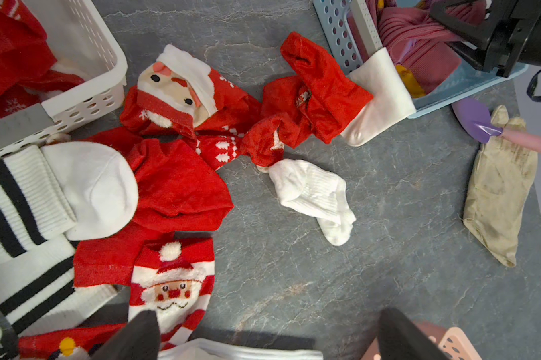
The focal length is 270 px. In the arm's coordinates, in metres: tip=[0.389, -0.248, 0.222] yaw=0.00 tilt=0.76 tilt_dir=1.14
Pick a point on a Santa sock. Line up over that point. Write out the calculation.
Santa sock: pixel (172, 277)
Going straight down, the gripper lands at: (191, 266)
Error right in the picture ≈ -0.018 m
Error up in the picture ≈ -0.008 m
Picture right, in the arm's axes = (cos(yaw), sin(yaw)) = (cos(0.00), sin(0.00)) = (1.000, 0.000)
Picture up, in the arm's axes = (-sin(yaw), cos(yaw)) = (0.000, 1.000)
Move = error right × picture right + error up × picture up = -0.018 × (1.000, 0.000) + (-0.008) × (0.000, 1.000) = (-0.018, -0.008) m
New position = tip + move = (0.389, -0.248) + (-0.018, -0.008) = (0.371, -0.256) m
Distance to move = √((-0.018)² + (-0.008)²) = 0.01970 m
Lined up before moving (within 0.02 m)? 0.01970 < 0.02, so yes
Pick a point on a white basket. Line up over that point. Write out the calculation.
White basket: pixel (81, 41)
Going straight down, the gripper lands at: (191, 266)
Error right in the picture ≈ -0.116 m
Error up in the picture ≈ 0.203 m
Picture right, in the arm's axes = (cos(yaw), sin(yaw)) = (cos(0.00), sin(0.00)) = (1.000, 0.000)
Picture up, in the arm's axes = (-sin(yaw), cos(yaw)) = (0.000, 1.000)
Move = error right × picture right + error up × picture up = -0.116 × (1.000, 0.000) + 0.203 × (0.000, 1.000) = (-0.116, 0.203) m
New position = tip + move = (0.389, -0.248) + (-0.116, 0.203) = (0.273, -0.045) m
Distance to move = √((-0.116)² + 0.203²) = 0.234 m
Lined up before moving (within 0.02 m)? 0.234 ≥ 0.02, so no
